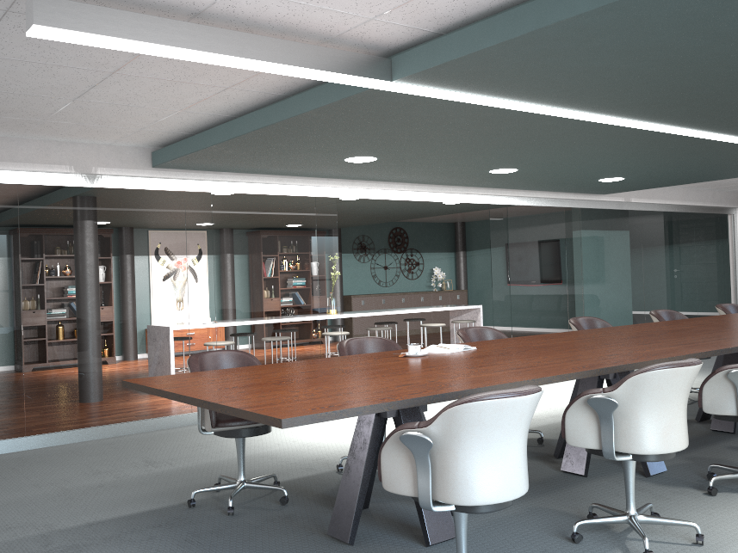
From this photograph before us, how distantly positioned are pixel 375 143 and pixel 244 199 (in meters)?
1.71

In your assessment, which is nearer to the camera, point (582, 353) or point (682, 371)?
point (682, 371)

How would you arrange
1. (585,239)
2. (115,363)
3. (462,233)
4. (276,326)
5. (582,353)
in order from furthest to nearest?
1. (462,233)
2. (585,239)
3. (276,326)
4. (115,363)
5. (582,353)

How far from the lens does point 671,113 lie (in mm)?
4571

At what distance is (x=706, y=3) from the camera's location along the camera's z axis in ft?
8.75

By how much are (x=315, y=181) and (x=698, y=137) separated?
3098 mm

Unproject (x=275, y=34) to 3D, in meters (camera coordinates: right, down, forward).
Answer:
(-0.40, -1.05, 3.28)

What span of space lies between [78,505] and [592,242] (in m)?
7.08

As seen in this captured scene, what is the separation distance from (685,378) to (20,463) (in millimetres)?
4039

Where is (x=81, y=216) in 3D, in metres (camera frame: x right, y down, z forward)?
(-2.13, -0.45, 5.58)

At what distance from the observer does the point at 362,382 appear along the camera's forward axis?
10.1 ft

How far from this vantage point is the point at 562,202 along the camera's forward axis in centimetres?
900

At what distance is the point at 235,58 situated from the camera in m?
3.04

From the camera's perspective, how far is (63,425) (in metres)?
5.47

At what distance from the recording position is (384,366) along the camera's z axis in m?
3.59

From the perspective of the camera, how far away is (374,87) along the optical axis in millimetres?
3570

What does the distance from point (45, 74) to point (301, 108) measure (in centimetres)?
131

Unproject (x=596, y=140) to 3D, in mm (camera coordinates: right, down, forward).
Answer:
(1590, -953, 5402)

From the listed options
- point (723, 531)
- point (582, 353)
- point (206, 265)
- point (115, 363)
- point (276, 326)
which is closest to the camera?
point (723, 531)

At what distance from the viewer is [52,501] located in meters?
3.99

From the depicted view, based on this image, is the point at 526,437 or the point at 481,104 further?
the point at 481,104

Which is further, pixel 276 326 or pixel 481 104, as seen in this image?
pixel 276 326

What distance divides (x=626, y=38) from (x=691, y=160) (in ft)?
13.0
